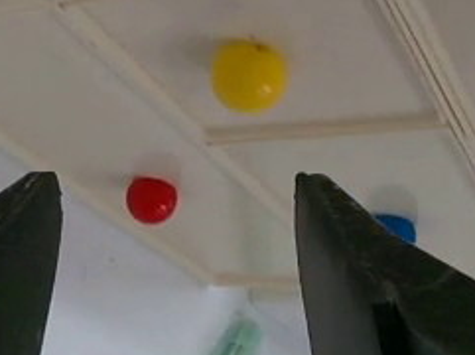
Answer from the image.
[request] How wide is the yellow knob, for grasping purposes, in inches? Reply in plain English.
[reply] The width of the yellow knob is 0.7 inches.
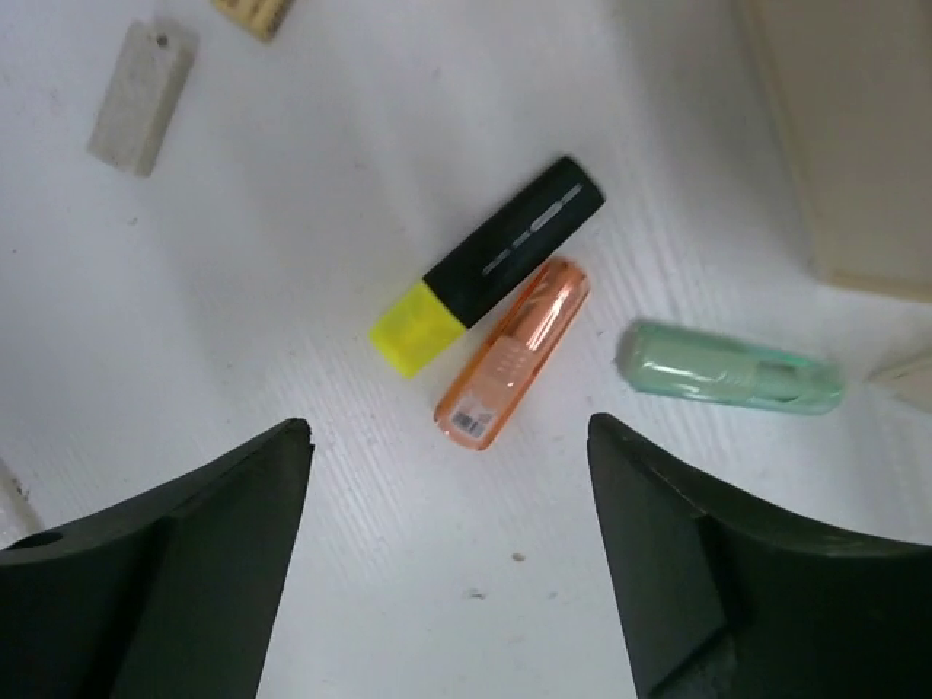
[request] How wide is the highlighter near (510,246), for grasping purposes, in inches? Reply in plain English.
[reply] The width of the highlighter near (510,246) is 1.0 inches.
